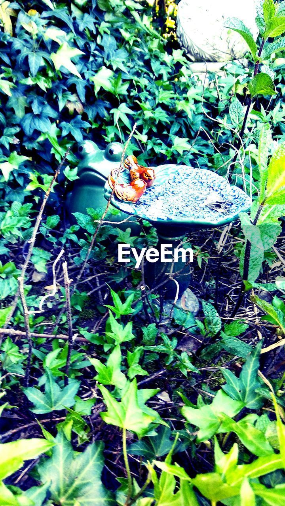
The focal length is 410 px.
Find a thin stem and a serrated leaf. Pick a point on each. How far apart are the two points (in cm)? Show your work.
Thin stem: at (97, 227), depth ≈ 60.9 cm
Serrated leaf: at (263, 157), depth ≈ 52.0 cm
Difference across the image ≈ 23.4 cm
Depth difference = 60.9 − 52.0 = 8.9 cm
Straight-line distance = √(difference across the image² + depth difference²) = √(23.4² + 8.9²) = 25.0 cm
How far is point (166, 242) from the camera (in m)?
0.868
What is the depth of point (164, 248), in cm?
89.3
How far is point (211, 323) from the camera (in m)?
0.660
